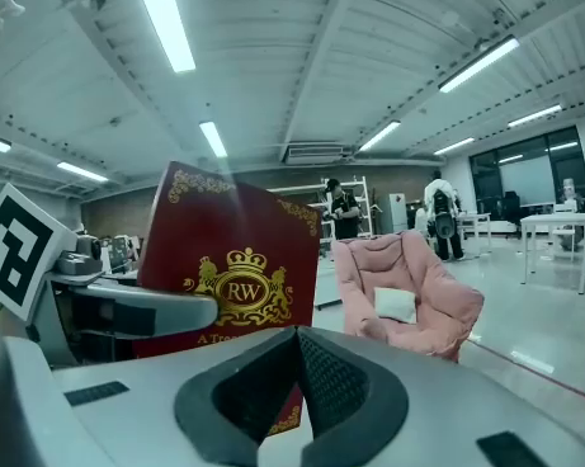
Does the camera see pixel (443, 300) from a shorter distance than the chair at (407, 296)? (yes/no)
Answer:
Yes.
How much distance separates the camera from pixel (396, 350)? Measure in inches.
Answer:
3.1 inches.
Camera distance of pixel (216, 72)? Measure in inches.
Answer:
66.7 inches.
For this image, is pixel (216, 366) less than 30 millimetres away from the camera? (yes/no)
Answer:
No.
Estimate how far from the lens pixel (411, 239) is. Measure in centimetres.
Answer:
109.3 centimetres.
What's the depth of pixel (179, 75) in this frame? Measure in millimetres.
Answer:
1586 millimetres.
